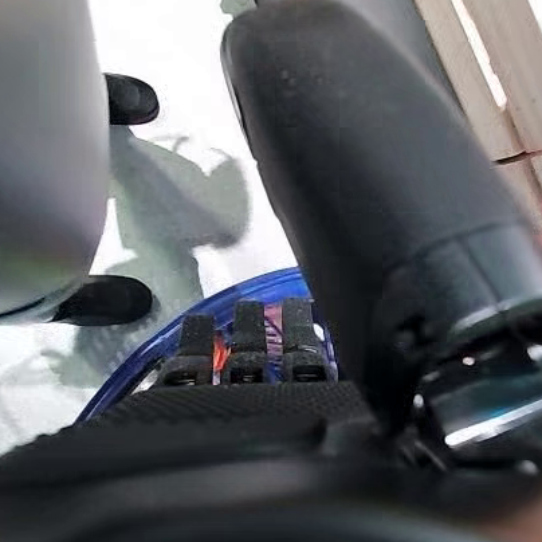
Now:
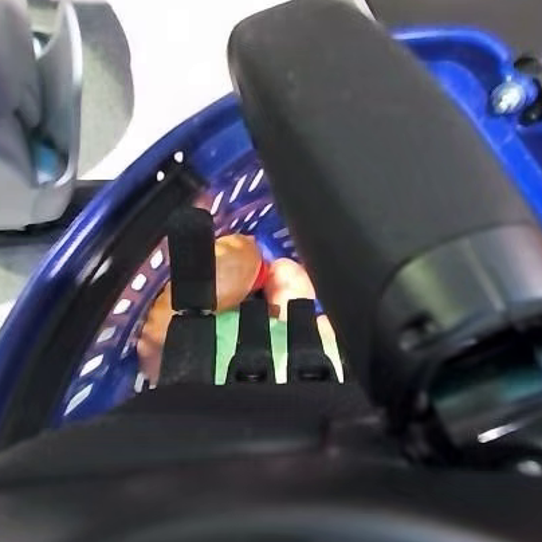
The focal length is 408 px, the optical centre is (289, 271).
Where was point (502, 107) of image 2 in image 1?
hidden
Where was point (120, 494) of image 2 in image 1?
on the gripper
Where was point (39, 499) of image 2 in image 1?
on the gripper
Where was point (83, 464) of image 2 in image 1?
on the gripper
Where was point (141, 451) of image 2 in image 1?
on the gripper
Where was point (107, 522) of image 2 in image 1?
on the gripper
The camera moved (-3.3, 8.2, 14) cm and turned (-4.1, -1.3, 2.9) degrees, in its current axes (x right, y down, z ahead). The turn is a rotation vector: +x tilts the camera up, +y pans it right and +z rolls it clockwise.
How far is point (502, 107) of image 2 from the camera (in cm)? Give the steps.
In image 1: hidden, so can't triangulate
Estimated depth: about 19.5 cm
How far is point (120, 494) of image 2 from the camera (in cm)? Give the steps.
In image 1: it moves with the camera, so can't triangulate
Estimated depth: about 5.1 cm
